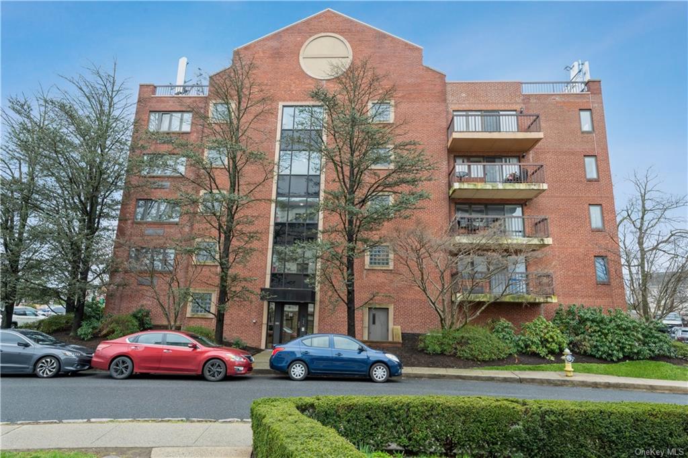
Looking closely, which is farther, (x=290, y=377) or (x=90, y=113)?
(x=90, y=113)

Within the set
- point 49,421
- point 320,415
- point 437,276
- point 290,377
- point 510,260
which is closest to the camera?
point 320,415

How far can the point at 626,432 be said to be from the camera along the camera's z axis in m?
5.11

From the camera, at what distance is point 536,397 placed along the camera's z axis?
9.75 metres

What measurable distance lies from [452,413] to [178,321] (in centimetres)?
1689

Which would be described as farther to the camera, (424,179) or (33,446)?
(424,179)

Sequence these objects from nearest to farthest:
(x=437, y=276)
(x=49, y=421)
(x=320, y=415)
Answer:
(x=320, y=415)
(x=49, y=421)
(x=437, y=276)

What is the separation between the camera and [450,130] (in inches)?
790

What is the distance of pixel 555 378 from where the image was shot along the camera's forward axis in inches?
495

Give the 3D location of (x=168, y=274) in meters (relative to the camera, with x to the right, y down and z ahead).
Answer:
(-7.92, 2.07, 17.67)

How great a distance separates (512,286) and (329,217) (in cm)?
917

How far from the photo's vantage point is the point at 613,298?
1834 centimetres

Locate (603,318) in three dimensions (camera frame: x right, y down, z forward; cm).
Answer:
(1076, 371, 1623)

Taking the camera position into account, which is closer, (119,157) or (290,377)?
(290,377)

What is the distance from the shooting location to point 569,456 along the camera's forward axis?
5.06 m

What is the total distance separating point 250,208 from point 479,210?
11719mm

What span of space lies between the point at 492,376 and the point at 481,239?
202 inches

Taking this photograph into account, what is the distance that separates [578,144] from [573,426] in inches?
744

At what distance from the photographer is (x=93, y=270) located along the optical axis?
17.5 meters

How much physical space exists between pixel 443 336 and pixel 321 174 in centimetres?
995

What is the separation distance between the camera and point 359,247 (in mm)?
17422

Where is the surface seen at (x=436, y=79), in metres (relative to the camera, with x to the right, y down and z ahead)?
(4.98, -8.07, 21.05)

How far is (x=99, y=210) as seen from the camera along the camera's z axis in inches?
736
